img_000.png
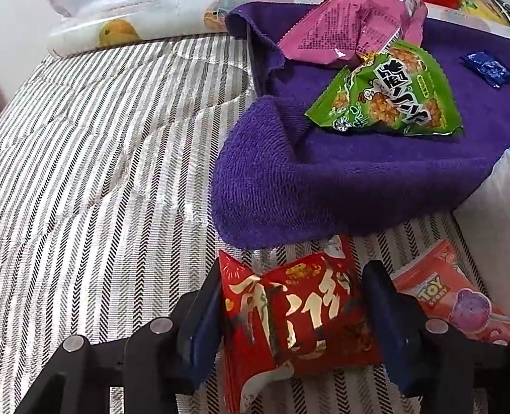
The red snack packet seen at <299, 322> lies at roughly 8.6 cm from the camera.
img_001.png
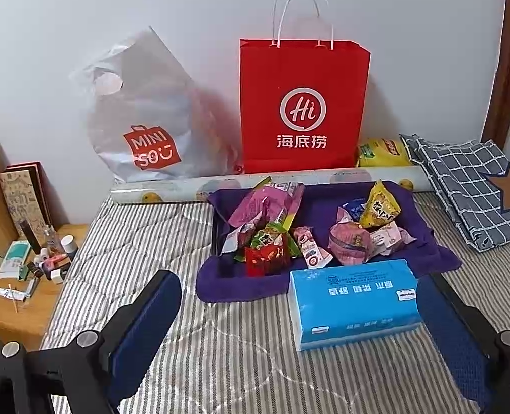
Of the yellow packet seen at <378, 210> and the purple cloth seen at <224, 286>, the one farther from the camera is the yellow packet.
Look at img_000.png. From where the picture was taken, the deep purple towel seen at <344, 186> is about 11.1 cm away.
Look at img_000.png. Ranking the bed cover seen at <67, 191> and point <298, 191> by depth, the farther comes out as the bed cover seen at <67, 191>.
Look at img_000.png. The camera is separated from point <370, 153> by 15.9 cm.
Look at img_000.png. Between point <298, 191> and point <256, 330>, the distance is 5.2 cm.
